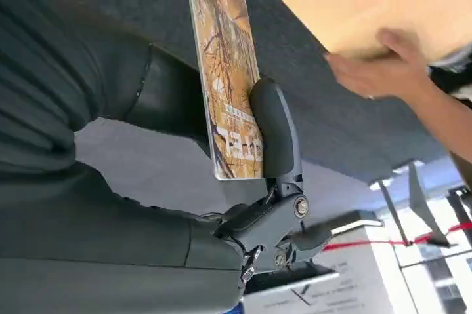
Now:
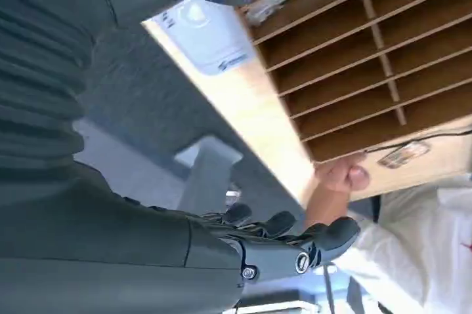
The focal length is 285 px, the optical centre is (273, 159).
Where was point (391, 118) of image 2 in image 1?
out of view
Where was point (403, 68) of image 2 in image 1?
out of view
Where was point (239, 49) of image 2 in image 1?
out of view
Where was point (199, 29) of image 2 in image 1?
out of view
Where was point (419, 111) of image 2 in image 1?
out of view
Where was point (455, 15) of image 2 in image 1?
out of view
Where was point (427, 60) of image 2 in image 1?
out of view
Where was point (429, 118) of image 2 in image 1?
out of view
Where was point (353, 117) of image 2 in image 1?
out of view
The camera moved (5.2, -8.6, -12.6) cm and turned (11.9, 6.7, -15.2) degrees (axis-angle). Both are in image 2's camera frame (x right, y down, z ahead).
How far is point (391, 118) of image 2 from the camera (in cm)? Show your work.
In image 1: out of view, so can't triangulate
Depth by eye ≈ 28.8 cm
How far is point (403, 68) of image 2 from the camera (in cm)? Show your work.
In image 1: out of view, so can't triangulate
Depth by eye ≈ 25.0 cm
